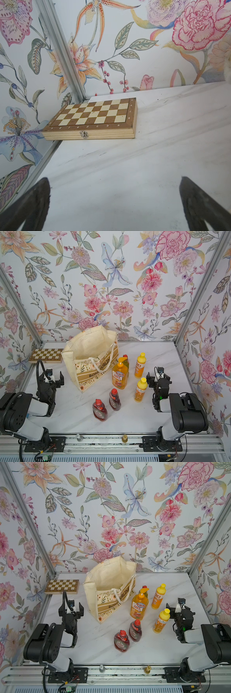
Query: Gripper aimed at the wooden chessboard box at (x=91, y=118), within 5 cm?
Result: no
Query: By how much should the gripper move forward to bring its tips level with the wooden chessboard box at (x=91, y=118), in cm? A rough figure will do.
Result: 23 cm
